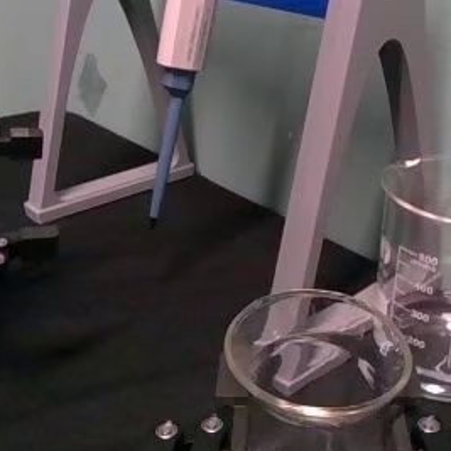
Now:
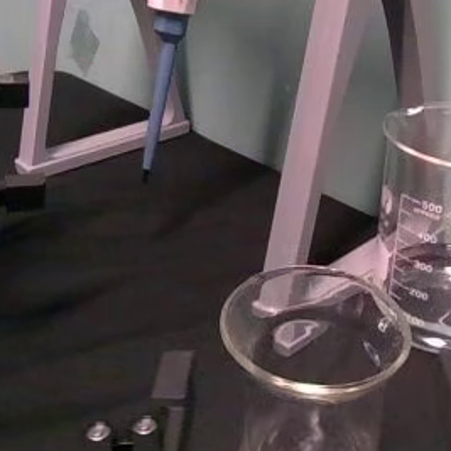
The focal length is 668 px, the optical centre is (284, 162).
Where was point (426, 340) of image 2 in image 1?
[424, 386]
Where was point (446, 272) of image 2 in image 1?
[443, 319]
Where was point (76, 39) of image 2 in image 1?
[84, 82]
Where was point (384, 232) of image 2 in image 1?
[382, 280]
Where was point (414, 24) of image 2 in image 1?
[411, 82]
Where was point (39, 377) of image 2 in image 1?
[48, 422]
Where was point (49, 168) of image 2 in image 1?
[58, 211]
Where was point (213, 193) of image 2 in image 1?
[217, 237]
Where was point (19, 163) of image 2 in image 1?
[28, 206]
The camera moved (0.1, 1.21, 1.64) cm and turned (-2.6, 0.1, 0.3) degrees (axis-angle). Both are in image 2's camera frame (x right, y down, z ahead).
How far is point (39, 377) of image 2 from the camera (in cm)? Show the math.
Same point in image 1: (48, 422)
Lens distortion: small
Corrected for the turn = (48, 422) rotated by (2.6, -0.1, -0.3) degrees = (52, 389)
Shift in x = 52 - 39 = 13 px
Pixels from centre = 52 - 284 = -232 px
Depth = (focal length * move right - pixels from centre * move ahead) / shift = (668 * 0.1 - (-232) * 1.64) / 13 = (66.8 - (-380.48)) / 13 = 447.28 / 13 = 34.4 cm
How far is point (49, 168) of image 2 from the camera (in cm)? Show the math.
Same point in image 1: (58, 211)
Lens distortion: small
Corrected for the turn = (58, 211) rotated by (2.6, -0.1, -0.3) degrees = (57, 182)
Shift in y = 182 - 168 = 14 px
Pixels from centre = 182 - 162 = 20 px
Depth = (focal length * move down - pixels from centre * move ahead) / shift = (668 * 1.21 - 20 * 1.64) / 14 = (808.28 - 32.8) / 14 = 775.48 / 14 = 55.4 cm
